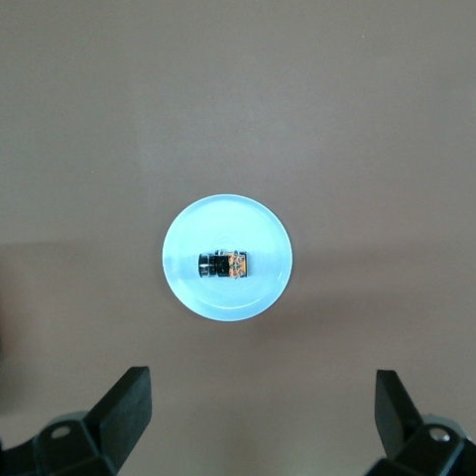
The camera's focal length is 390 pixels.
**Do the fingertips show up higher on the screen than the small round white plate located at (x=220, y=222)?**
no

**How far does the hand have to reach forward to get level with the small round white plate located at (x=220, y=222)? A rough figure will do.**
~0.40 m

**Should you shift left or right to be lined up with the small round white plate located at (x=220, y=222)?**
left

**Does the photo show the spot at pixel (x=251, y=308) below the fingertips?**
no

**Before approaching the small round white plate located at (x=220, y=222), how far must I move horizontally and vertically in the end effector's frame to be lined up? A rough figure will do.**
0.09 m to the left, 0.04 m up

